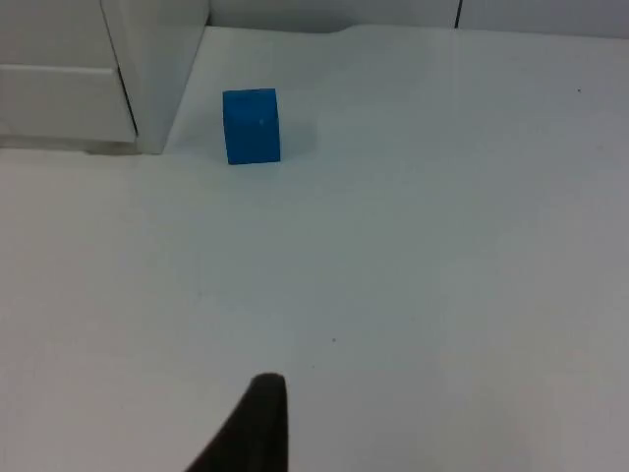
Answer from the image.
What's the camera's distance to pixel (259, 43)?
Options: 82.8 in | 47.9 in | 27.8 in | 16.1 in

27.8 in

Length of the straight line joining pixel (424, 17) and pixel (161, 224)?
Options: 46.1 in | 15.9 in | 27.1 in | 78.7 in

15.9 in

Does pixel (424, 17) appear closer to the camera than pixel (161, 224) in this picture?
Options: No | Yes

No

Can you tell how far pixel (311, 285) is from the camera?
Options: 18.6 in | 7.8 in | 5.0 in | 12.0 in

18.6 in

